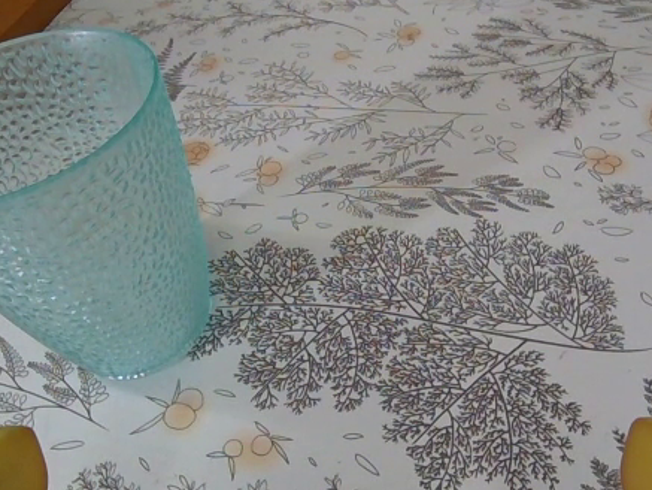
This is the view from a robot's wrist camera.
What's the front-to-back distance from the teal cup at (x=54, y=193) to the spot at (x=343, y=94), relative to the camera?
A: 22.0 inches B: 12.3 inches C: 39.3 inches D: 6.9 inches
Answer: D
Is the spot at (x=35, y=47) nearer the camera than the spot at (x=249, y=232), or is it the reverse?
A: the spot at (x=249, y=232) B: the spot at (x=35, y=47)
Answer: B
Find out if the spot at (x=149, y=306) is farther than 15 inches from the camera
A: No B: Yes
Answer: A
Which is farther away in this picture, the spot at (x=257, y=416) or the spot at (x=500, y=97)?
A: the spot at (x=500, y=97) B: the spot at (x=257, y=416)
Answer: A
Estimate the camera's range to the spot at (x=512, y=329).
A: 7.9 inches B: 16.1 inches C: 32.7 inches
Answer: A
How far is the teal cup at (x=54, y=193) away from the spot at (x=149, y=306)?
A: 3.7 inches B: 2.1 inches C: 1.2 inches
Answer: B
